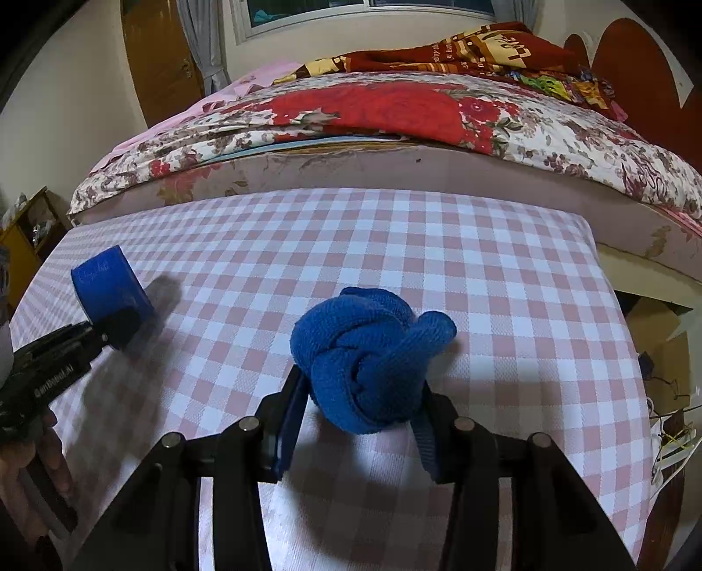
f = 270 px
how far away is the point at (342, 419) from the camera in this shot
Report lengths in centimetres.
The point at (342, 419) is at a depth of 9.0 centimetres.
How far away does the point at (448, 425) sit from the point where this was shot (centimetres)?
Relative to the camera, the point at (448, 425) sits at a depth of 7.7 centimetres.
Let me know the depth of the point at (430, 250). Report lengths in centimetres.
The distance between the lens and the point at (430, 250) is 19.0 centimetres.
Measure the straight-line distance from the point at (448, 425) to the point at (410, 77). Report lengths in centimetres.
The direct distance between the point at (448, 425) and the point at (410, 77) works out to 65.6 centimetres.
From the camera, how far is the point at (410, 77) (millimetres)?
Along the camera's viewing axis, the point at (410, 77) is 435 millimetres out.
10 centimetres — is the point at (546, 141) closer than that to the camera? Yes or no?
no
